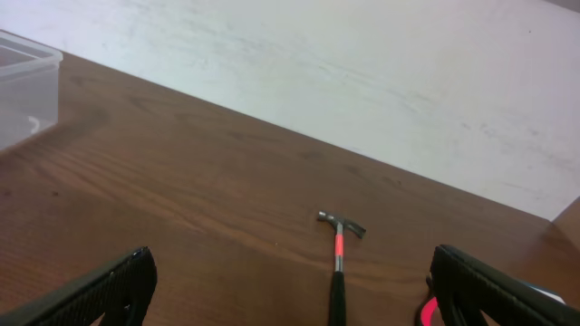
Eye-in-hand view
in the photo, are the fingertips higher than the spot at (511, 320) yes
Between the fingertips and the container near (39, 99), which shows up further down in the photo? the fingertips
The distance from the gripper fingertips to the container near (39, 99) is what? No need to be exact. 0.40 m
